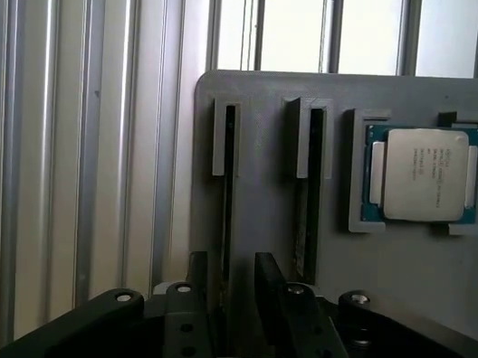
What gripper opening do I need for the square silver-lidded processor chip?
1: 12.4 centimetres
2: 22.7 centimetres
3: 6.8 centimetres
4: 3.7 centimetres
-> 4
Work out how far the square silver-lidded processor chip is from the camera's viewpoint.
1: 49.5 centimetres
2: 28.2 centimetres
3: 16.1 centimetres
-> 3
